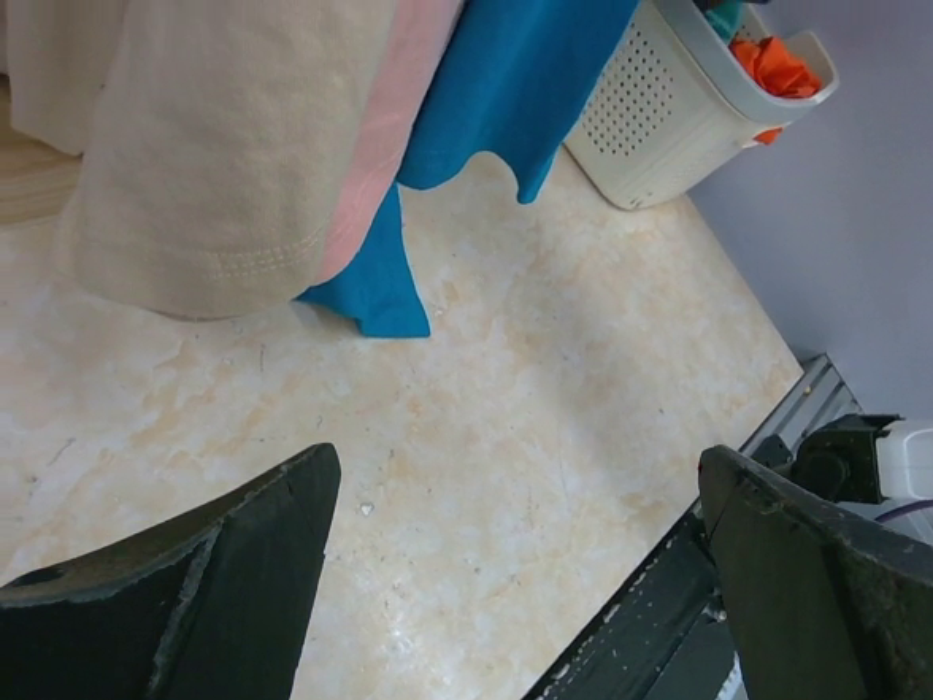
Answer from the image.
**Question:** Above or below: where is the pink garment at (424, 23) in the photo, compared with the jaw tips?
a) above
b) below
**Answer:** a

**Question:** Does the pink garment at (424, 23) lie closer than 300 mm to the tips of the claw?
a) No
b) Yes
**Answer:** b

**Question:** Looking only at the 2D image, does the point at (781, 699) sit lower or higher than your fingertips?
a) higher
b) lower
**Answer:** b

